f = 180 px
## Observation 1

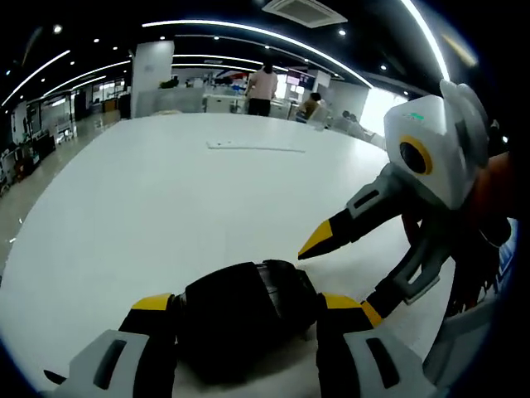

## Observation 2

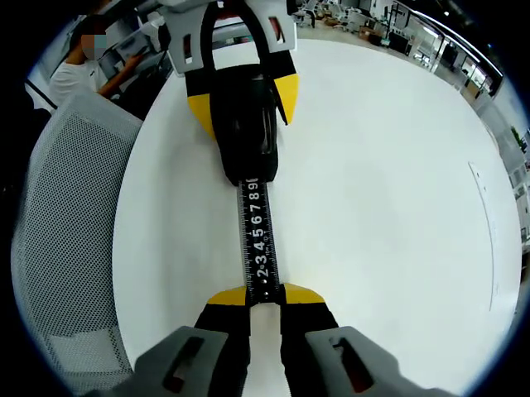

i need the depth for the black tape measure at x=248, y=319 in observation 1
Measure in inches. Its depth is about 2.4 inches.
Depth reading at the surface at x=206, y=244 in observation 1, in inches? Estimated at 7.5 inches.
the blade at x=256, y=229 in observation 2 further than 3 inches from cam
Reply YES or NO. YES.
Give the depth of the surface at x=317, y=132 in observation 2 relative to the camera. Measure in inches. It's about 6.9 inches away.
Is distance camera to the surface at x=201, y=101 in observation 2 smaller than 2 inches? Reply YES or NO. NO.
